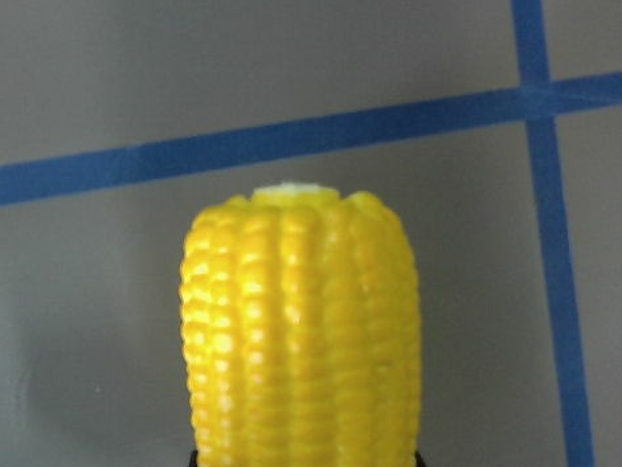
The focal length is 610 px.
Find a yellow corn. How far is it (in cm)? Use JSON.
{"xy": [299, 295], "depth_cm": 11.8}
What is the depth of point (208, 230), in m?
0.127
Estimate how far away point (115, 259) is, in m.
0.159
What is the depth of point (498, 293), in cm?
18.2
